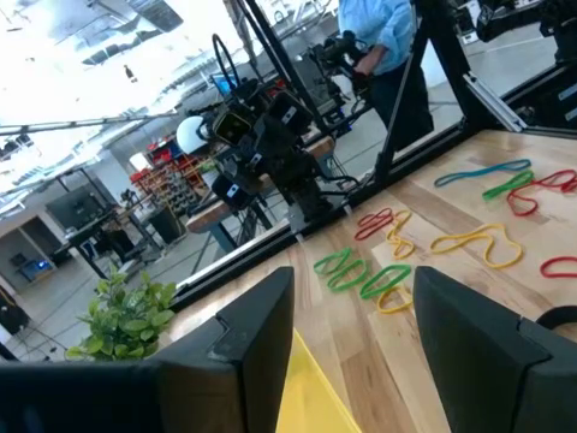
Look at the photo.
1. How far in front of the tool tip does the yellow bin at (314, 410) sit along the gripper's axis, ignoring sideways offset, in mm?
174 mm
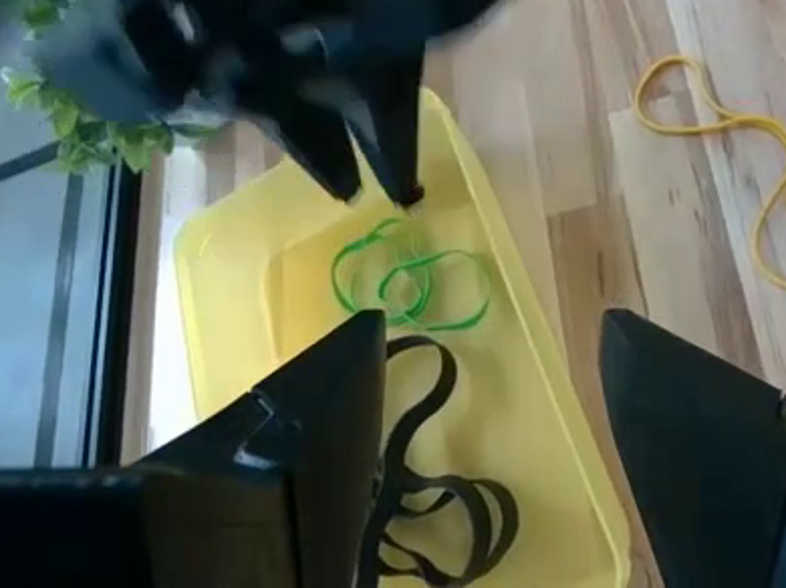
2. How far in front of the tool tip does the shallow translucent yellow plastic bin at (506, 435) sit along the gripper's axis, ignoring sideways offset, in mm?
182 mm
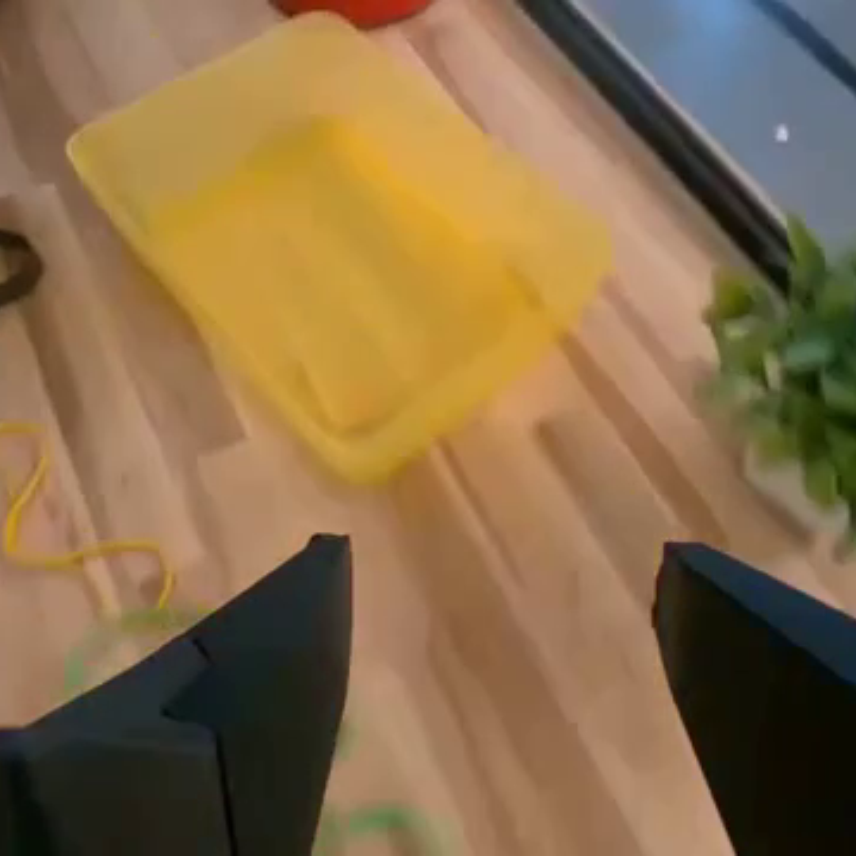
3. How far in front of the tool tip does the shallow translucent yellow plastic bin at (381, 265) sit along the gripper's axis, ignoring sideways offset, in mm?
369 mm
